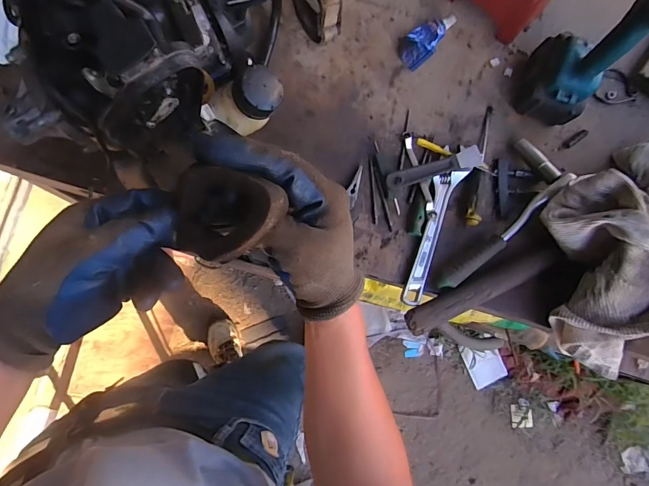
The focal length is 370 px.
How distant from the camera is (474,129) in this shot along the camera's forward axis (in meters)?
0.59

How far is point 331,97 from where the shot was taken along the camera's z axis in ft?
1.83

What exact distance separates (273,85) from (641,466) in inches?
72.85

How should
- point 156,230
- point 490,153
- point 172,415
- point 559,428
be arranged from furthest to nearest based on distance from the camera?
point 559,428
point 490,153
point 172,415
point 156,230

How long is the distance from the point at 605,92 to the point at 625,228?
30.7 centimetres

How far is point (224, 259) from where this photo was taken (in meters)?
0.24

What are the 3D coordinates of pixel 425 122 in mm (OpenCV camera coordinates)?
(151, -184, 582)

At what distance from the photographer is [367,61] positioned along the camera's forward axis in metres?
0.58

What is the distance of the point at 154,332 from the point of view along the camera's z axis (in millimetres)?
1193

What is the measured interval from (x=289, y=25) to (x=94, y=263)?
496 mm

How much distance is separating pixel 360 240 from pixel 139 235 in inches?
13.68

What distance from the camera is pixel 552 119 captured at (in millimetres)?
598

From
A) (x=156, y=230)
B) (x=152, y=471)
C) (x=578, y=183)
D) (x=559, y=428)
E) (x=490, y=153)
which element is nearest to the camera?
(x=156, y=230)

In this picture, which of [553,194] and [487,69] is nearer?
[553,194]

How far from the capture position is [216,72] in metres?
0.35

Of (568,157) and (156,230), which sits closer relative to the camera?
(156,230)

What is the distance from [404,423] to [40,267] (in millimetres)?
1443

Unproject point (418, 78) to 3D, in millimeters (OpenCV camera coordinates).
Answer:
(142, -257, 590)

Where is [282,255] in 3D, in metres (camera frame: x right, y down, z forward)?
(-0.030, 0.008, 0.247)

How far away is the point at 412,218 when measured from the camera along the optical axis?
0.55 meters

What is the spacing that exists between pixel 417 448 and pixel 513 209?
3.794 feet

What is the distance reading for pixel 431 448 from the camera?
53.61 inches
